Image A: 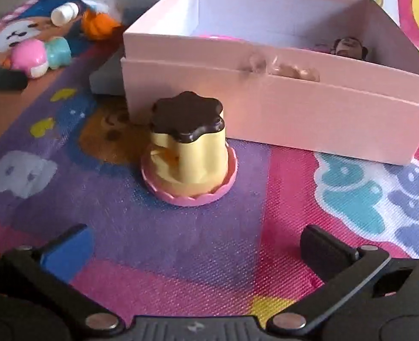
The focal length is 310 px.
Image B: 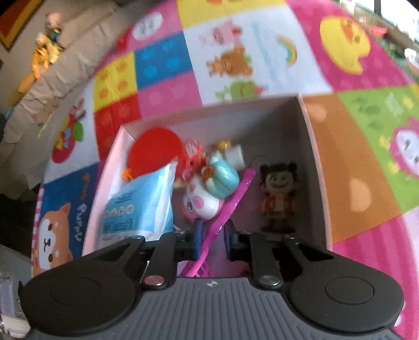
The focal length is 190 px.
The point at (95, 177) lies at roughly 287 millimetres from the camera.
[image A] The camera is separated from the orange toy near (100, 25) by 293 millimetres.
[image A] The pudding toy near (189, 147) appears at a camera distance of 147 millimetres.
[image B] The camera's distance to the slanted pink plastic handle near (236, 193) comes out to 164 millimetres.
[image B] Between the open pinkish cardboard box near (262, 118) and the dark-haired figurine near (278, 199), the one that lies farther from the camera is the open pinkish cardboard box.
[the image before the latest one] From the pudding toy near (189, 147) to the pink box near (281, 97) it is 66 millimetres.
